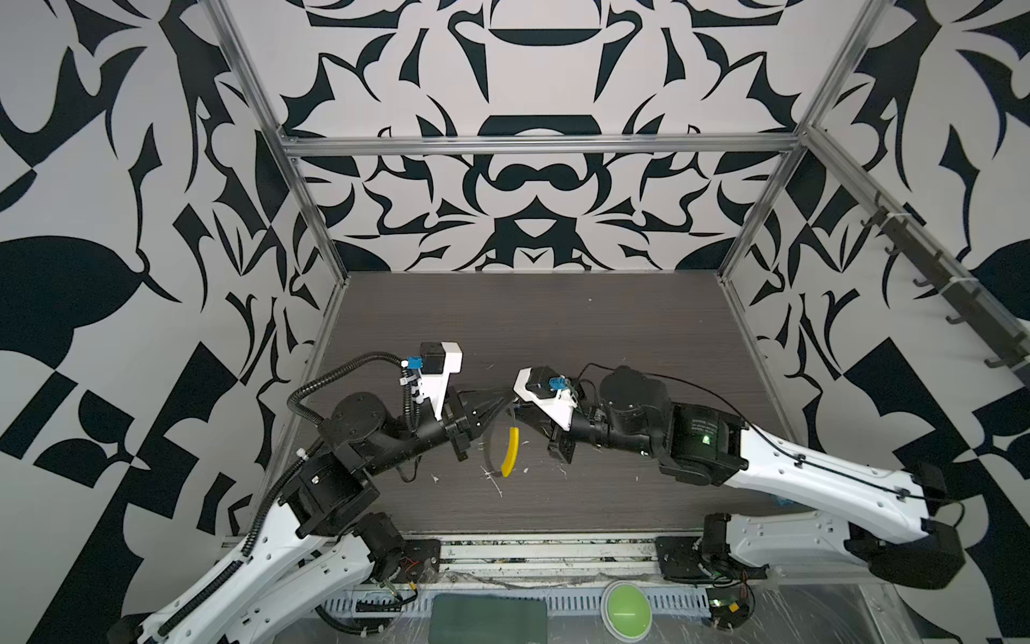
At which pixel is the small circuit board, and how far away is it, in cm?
(729, 607), 71.3 cm
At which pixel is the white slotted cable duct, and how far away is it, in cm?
(343, 602), 71.6 cm
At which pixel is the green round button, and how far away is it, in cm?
(625, 609), 69.6 cm
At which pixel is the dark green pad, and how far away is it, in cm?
(484, 619), 69.7 cm
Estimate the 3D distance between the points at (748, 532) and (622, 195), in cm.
80.5
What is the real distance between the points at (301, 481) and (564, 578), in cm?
52.1
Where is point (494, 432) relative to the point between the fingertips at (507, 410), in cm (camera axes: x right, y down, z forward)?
-2.0, 3.6, 1.2
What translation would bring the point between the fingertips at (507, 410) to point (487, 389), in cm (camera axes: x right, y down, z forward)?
-2.6, -4.0, -5.3
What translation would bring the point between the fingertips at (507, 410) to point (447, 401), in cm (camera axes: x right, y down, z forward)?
-7.4, -3.0, -8.1
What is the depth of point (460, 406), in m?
0.51
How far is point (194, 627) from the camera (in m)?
0.41
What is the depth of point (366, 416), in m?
0.44
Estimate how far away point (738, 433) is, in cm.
45.5
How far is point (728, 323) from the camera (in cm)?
115.2
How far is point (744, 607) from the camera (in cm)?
71.4
